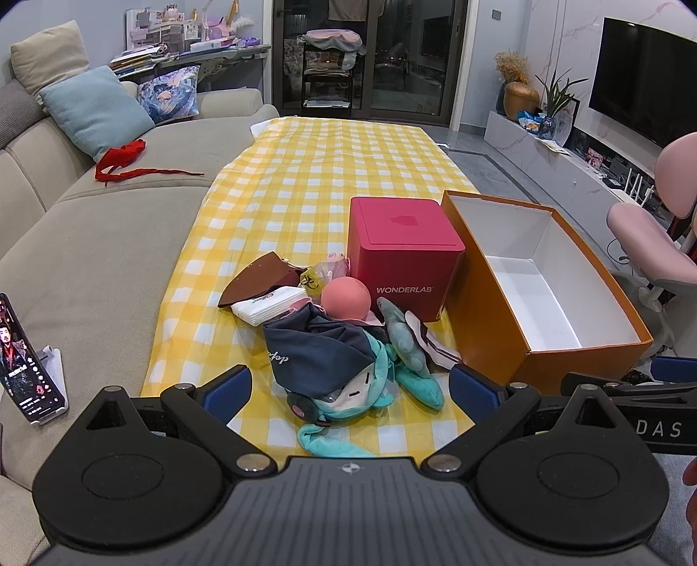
- Confirm or deny: the navy cloth at (316, 352) is wider than 4 cm.
- yes
- At what distance from the camera does the yellow checked cloth at (282, 199) appear?
- 61.4 cm
- Camera-to-red cube box range?
- 32.3 cm
